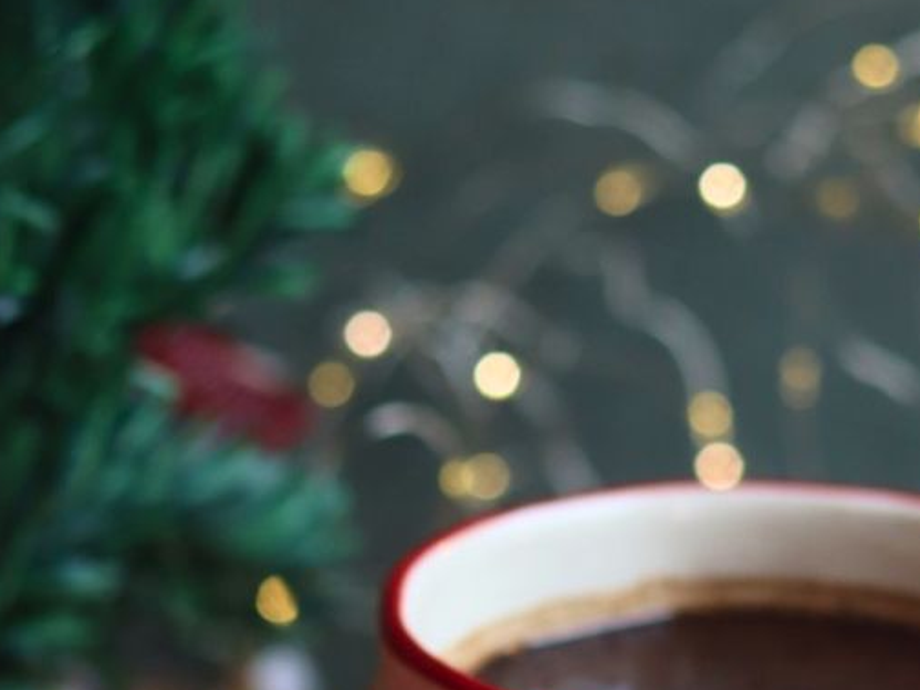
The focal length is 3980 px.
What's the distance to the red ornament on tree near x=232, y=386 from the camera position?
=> 68.9 centimetres
